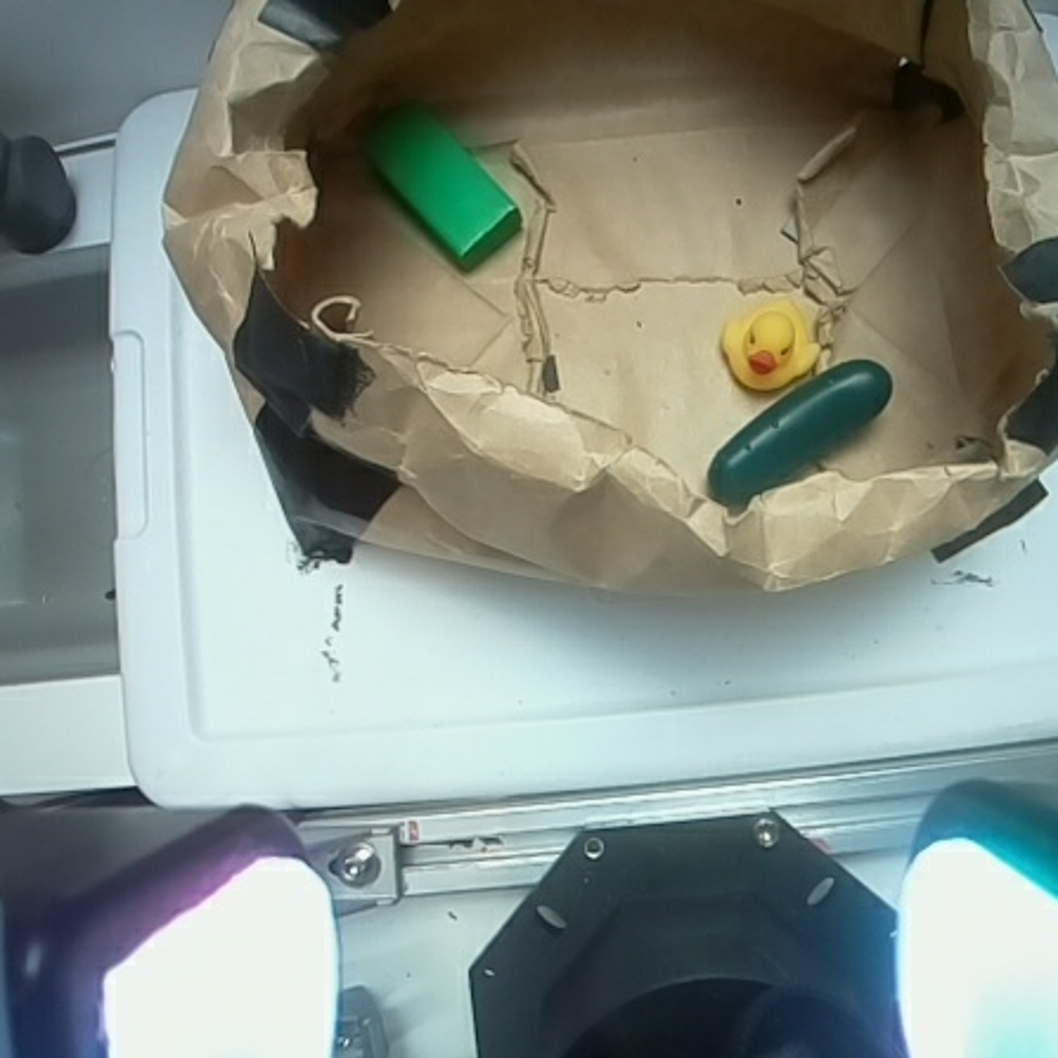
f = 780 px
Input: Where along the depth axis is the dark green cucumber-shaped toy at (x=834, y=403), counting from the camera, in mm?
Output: 270 millimetres.
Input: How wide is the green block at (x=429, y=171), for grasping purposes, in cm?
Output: 3.1 centimetres.
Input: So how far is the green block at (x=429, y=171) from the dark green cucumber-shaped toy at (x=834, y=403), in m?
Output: 0.174 metres.
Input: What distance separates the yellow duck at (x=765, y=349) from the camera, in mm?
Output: 275 millimetres.
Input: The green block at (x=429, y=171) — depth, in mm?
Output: 290 millimetres.
